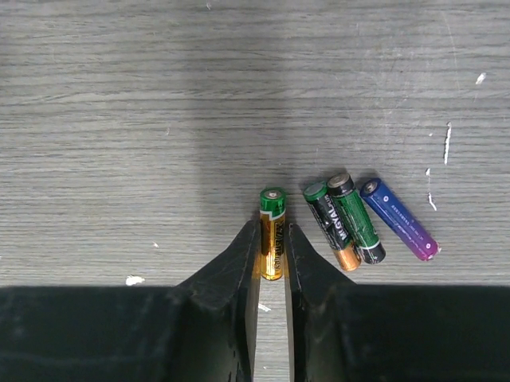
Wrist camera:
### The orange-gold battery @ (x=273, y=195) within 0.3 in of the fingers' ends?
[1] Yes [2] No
2

